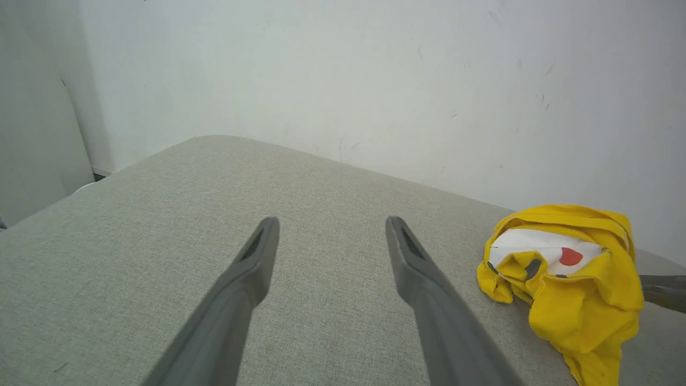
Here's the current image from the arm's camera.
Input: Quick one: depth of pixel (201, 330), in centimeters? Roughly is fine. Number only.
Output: 6
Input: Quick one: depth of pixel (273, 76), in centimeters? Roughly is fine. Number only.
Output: 63
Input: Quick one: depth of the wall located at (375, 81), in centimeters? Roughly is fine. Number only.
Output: 59
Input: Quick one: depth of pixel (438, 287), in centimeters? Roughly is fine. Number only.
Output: 7
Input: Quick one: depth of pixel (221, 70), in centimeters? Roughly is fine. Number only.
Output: 64
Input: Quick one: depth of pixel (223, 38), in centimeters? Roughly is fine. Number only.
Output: 61
